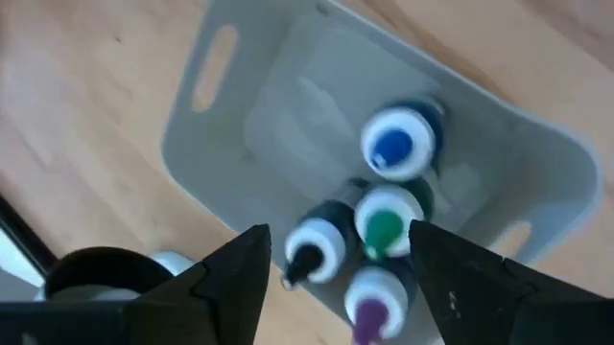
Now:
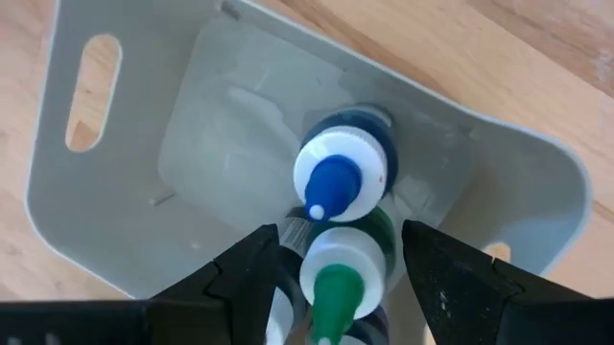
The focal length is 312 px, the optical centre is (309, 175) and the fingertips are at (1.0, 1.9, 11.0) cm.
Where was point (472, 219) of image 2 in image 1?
[509, 204]
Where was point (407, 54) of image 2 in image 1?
[468, 54]
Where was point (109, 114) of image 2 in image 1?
[220, 88]
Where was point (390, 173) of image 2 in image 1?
[436, 149]
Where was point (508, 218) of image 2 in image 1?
[536, 201]
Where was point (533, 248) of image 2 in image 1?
[549, 226]
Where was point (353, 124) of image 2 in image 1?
[412, 107]
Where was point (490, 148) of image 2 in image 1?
[530, 143]
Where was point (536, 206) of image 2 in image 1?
[558, 194]
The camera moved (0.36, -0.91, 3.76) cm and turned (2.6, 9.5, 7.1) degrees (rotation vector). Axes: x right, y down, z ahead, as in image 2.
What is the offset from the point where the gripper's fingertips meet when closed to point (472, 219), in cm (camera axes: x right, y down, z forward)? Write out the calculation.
In image 1: (509, 204)
Lens distortion: small
With the camera's turn undone = (509, 204) rotated by (-2.6, -9.5, -7.1) degrees = (446, 195)
Parallax in x = 446 - 472 = -26 px
Pixels from centre = 446 - 309 = 137 px
Depth = (focal length * move right - pixels from centre * move ahead) / parallax = (312 * 0.36 - 137 * 3.76) / (-26) = (112.32 - 515.12) / (-26) = -402.8 / (-26) = 15.5 cm
Right of the camera = (x - centre x) * depth / focal length = (472 - 309) * 15.5 / 312 = 8.1 cm
Down from the camera = (y - centre y) * depth / focal length = (219 - 175) * 15.5 / 312 = 2.2 cm
Offset = (right, down, depth) - fingertips = (8.1, 2.2, 15.5) - (1.0, 1.9, 11.0) = (7.1, 0.3, 4.5) cm
Is that point where the fingertips would close? no
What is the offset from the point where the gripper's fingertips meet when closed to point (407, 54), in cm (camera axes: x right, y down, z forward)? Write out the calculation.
In image 1: (468, 54)
Lens distortion: small, but the point shifts too little to triangulate reliably
Depth ~ 16.6 cm
Right of the camera = (x - centre x) * depth / focal length = (407 - 309) * 16.6 / 312 = 5.2 cm
Down from the camera = (y - centre y) * depth / focal length = (54 - 175) * 16.6 / 312 = -6.4 cm
Offset = (right, down, depth) - fingertips = (5.2, -6.4, 16.6) - (1.0, 1.9, 11.0) = (4.2, -8.3, 5.6) cm
Is that point where the fingertips would close? no
